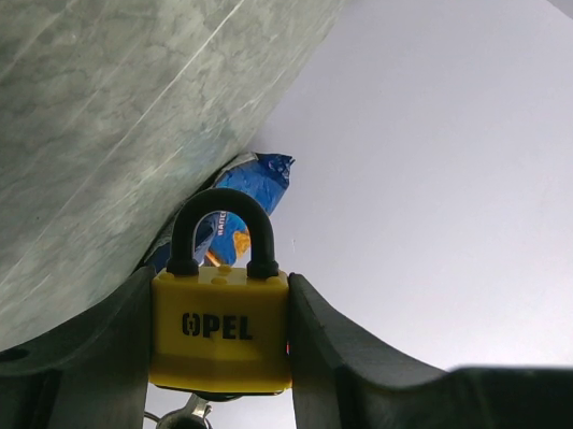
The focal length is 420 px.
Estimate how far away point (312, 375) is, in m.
0.089
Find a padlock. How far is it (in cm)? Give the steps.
Position in the image: (217, 316)
Endpoints: (220, 393), (225, 189)
Span in the image = √((225 - 220)² + (393 - 189)²) = 204 px
Physical span ≈ 6.4 cm
Distance from the camera = focal length × physical span / span in the image = 420 × 6.4 / 204 = 13.2 cm
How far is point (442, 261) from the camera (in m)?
0.623
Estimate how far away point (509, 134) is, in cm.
59.2
